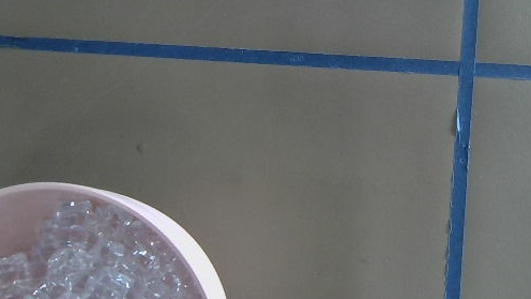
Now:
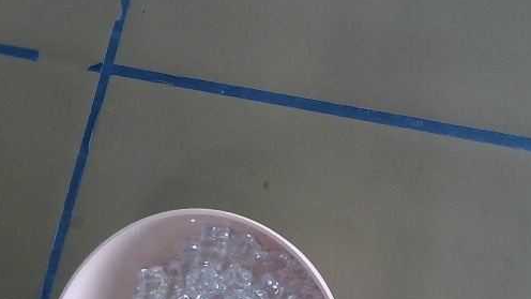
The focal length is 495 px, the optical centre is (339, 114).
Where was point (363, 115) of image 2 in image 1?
[237, 56]
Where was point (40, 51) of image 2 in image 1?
out of view
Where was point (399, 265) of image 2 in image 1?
[293, 214]
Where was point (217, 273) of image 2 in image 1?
[84, 251]
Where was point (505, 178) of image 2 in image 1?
[397, 106]
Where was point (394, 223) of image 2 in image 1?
[283, 170]
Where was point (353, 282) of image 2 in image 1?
[246, 239]
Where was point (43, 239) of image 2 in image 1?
out of view
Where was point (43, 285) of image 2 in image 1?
out of view
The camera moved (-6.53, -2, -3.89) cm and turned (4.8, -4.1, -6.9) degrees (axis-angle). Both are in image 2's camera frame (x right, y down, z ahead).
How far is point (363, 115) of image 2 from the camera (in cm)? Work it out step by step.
In image 1: (237, 56)
Lens distortion: small
Without the rotation = (237, 56) rotated by (-4.8, 4.1, 6.9) degrees = (279, 89)
Shift in x = 279 - 363 = -84 px
Pixels from centre = 279 - 339 = -60 px
Depth = (focal length · move right - pixels from centre · move ahead) / shift = (495 · (-6.53) - (-60) · (-3.89)) / (-84) = (-3232.35 - 233.4) / (-84) = -3465.75 / (-84) = 41.3 cm
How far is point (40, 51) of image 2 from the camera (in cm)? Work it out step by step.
In image 1: out of view, so can't triangulate
Depth ≈ 46.4 cm
